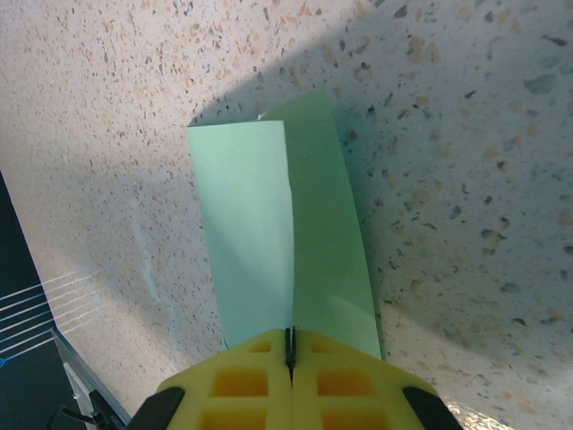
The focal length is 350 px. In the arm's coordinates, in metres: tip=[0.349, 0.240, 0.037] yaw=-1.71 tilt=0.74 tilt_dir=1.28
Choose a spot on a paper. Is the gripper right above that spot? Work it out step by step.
Paper: pixel (239, 159)
Going straight down, the gripper lands at: (347, 306)
Error right in the image: about -0.047 m
Error up in the image: about 0.042 m
Image right, in the arm's axes = (cos(yaw), sin(yaw)) = (cos(-1.71), sin(-1.71)) = (-0.139, -0.990)
Image up, in the arm's axes = (-sin(yaw), cos(yaw)) = (0.990, -0.139)
Move = error right * image right + error up * image up = -0.047 * (-0.139, -0.990) + 0.042 * (0.990, -0.139) = (0.048, 0.041) m
New position = tip + move = (0.349, 0.240) + (0.048, 0.041) = (0.397, 0.281) m
Distance to move = sqrt(0.048^2 + 0.041^2) = 0.063 m
Lined up (within 0.02 m)? 0.063 >= 0.02, so no
